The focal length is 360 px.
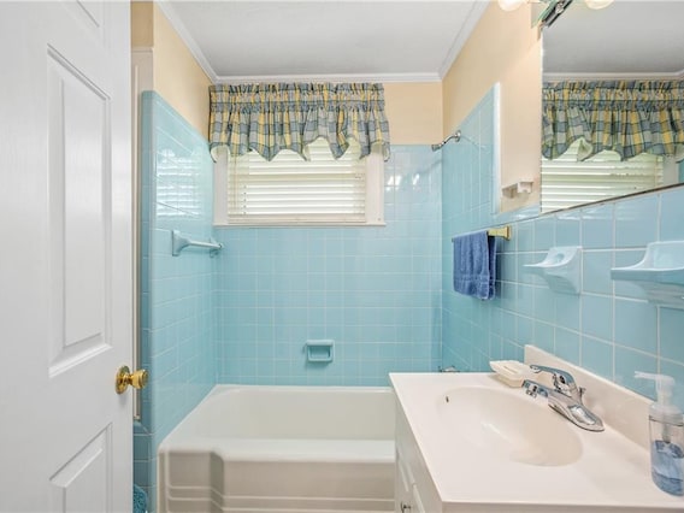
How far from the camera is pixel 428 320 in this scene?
238 centimetres

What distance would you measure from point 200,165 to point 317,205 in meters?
0.76

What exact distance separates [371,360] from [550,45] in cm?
188

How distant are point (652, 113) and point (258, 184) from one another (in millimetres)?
1991

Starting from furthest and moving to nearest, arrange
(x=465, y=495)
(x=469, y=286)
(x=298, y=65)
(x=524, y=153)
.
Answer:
(x=298, y=65) → (x=469, y=286) → (x=524, y=153) → (x=465, y=495)

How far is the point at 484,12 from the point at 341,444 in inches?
83.3

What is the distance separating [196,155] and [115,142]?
1322 millimetres

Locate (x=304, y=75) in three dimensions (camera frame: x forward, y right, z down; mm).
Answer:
(2294, -248, -1171)

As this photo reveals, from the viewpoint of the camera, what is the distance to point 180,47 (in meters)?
1.83

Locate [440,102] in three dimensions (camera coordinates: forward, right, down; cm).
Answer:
(238, 64, -101)

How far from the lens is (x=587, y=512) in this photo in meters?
0.61

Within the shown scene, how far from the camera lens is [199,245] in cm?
187

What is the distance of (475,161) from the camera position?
1819mm

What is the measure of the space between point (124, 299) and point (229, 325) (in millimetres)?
1554

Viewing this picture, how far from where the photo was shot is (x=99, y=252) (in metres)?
0.75

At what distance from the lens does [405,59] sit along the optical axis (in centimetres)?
216

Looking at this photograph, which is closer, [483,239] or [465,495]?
[465,495]

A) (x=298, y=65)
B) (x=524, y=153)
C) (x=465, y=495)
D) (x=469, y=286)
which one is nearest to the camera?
(x=465, y=495)

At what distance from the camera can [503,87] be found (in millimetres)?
1520

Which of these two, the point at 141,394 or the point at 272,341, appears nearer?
the point at 141,394

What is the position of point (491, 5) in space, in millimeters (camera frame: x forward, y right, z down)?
(1632, 670, -1127)

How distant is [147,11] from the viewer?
1.58 metres
